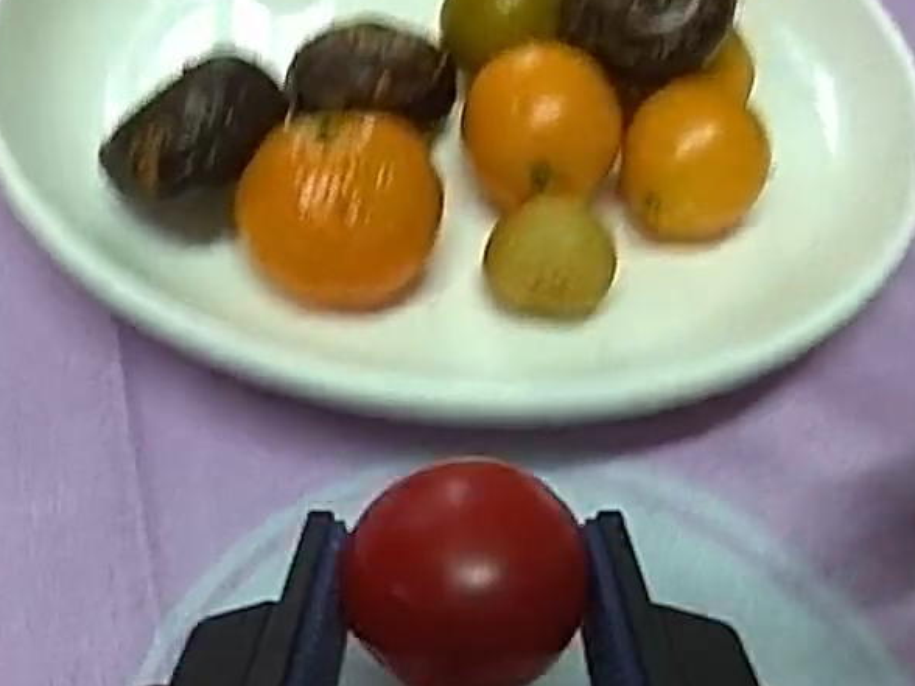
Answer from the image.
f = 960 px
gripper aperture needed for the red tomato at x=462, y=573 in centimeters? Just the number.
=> 2.9
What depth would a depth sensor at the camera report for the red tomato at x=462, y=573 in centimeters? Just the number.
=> 10.4
